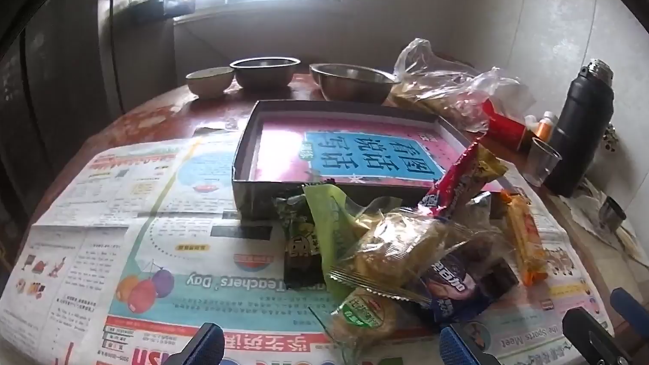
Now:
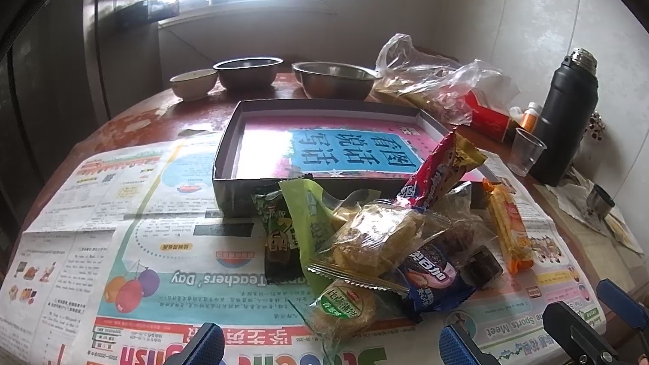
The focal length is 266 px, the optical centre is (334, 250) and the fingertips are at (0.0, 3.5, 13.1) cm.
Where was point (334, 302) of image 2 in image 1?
[355, 311]
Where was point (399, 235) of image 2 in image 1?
[422, 246]
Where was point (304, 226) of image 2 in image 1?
[327, 233]
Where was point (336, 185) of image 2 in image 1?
[357, 191]
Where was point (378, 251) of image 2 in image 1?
[402, 261]
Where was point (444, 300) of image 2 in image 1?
[462, 311]
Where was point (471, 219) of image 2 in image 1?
[491, 231]
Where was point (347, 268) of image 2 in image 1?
[369, 277]
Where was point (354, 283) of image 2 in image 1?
[377, 292]
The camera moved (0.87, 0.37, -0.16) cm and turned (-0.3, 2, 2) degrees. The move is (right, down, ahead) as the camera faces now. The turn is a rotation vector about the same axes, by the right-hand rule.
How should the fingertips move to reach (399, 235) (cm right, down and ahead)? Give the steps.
In image 1: (422, 246)
Lens distortion: too large to triangulate
Estimated depth: about 15.4 cm
Right of the camera = (x - centre x) * depth / focal length = (399 - 334) * 15.4 / 266 = 3.8 cm
Down from the camera = (y - centre y) * depth / focal length = (235 - 250) * 15.4 / 266 = -0.9 cm
Offset = (right, down, depth) - fingertips = (3.8, -0.9, 15.4) - (0.0, 3.5, 13.1) = (3.8, -4.4, 2.3) cm
Would closing now pinch that exact spot? no
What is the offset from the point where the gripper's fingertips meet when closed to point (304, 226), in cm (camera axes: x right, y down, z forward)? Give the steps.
In image 1: (327, 233)
Lens distortion: small
Without the rotation = (327, 233) rotated by (0.3, -2, -2) degrees = (317, 232)
Disparity in x = 317 - 304 = 13 px
Pixels from centre = 317 - 334 = -17 px
Depth = (focal length * move right - pixels from centre * move ahead) / disparity = (266 * 0.87 - (-17) * (-0.16)) / 13 = (231.42 - 2.72) / 13 = 228.7 / 13 = 17.6 cm
Right of the camera = (x - centre x) * depth / focal length = (304 - 334) * 17.6 / 266 = -2.0 cm
Down from the camera = (y - centre y) * depth / focal length = (226 - 250) * 17.6 / 266 = -1.6 cm
Offset = (right, down, depth) - fingertips = (-2.0, -1.6, 17.6) - (0.0, 3.5, 13.1) = (-2.0, -5.1, 4.5) cm
Would closing now pinch that exact spot? no
